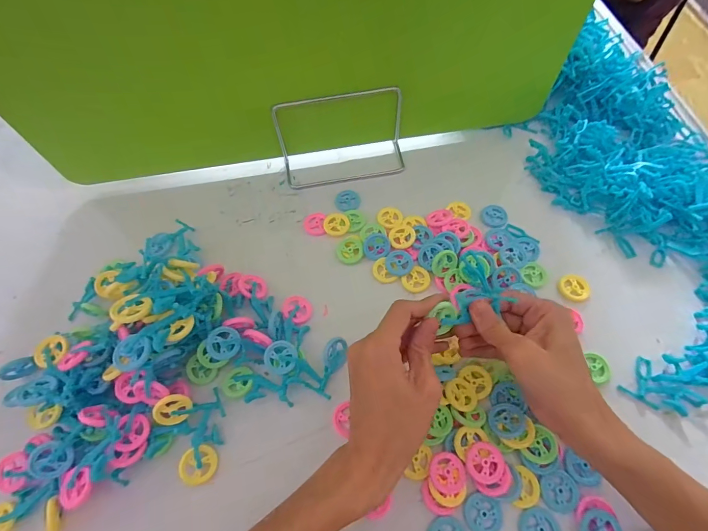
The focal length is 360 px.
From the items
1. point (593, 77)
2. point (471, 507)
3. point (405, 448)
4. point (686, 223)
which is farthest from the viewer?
point (593, 77)

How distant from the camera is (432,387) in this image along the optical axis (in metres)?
0.256

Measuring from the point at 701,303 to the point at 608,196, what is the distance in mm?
138

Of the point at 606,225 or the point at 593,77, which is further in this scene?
the point at 593,77

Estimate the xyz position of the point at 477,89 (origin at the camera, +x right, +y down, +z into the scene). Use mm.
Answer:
(201, -287, 594)

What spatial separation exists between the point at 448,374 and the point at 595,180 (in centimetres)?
28.0

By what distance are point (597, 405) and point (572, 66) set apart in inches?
16.80

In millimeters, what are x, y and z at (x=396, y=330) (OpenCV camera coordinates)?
(31, 48, 264)

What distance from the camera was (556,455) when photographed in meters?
0.298

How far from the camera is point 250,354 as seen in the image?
34.0cm

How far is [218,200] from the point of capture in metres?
0.448

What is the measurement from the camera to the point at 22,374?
1.155 ft

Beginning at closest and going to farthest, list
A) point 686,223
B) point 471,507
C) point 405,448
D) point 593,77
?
point 405,448 < point 471,507 < point 686,223 < point 593,77

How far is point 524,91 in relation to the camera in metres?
0.546

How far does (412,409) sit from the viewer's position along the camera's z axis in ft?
0.807

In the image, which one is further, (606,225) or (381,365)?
(606,225)

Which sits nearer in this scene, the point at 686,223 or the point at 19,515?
the point at 19,515

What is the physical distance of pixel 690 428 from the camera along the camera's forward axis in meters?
0.315

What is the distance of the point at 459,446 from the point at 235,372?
21.0 cm

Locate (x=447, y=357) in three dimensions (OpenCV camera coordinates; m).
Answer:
(0.089, 0.088, 0.346)

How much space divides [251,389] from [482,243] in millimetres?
280

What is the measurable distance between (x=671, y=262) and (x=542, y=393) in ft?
0.863

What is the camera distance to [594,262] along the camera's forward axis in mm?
397
